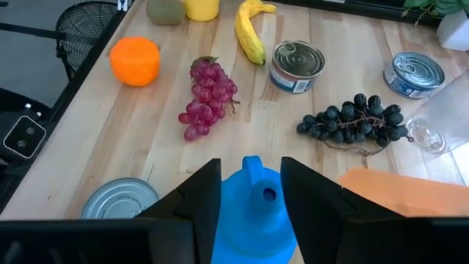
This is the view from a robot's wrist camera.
> Along the line the hand is pointing, how far ahead of the fingertips does the orange @ (x=134, y=57) lie?
a) 261 mm
b) 426 mm
c) 697 mm
a)
> How far must I translate sideways so my jaws align with the orange @ (x=134, y=57)?
a) 153 mm right
b) 153 mm left
b)
